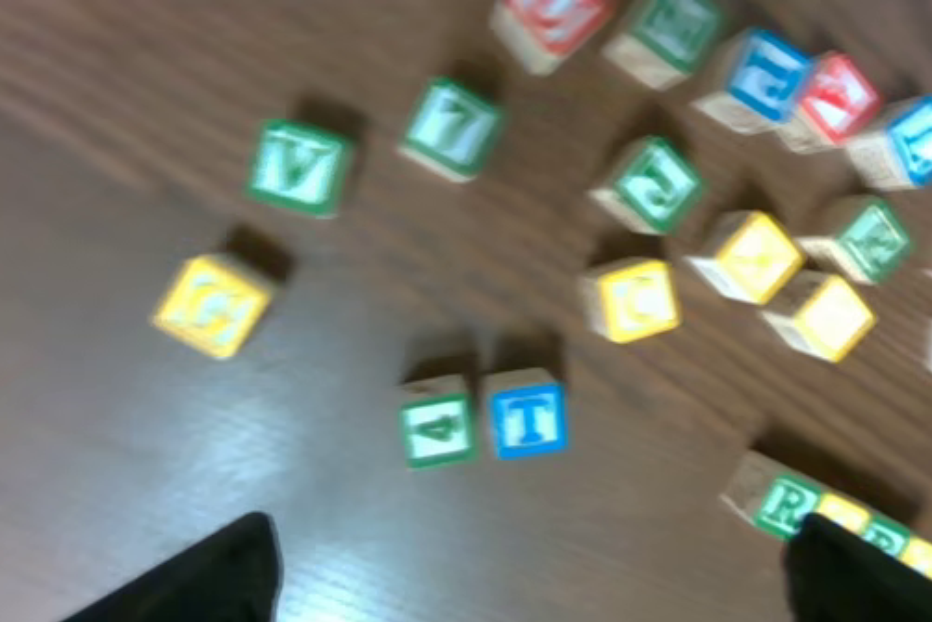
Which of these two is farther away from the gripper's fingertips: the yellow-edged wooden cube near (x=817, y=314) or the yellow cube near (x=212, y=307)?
The yellow-edged wooden cube
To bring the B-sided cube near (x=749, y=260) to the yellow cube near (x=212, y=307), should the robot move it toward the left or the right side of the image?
Left
